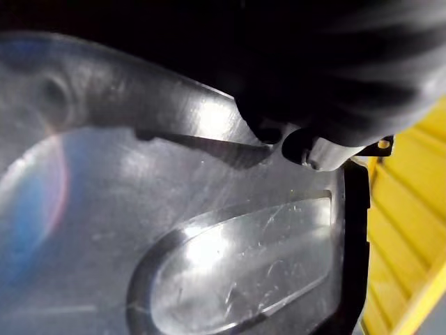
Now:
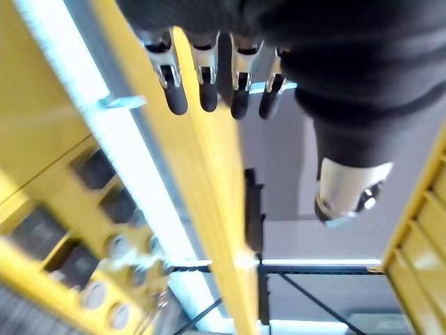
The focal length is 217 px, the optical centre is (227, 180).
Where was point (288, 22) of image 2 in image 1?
on the gripper
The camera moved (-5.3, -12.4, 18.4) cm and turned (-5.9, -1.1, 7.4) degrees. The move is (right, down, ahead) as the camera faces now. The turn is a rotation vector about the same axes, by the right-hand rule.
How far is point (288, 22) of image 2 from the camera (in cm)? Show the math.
Match in image 1: it moves with the camera, so can't triangulate
Depth by eye ≈ 4.6 cm
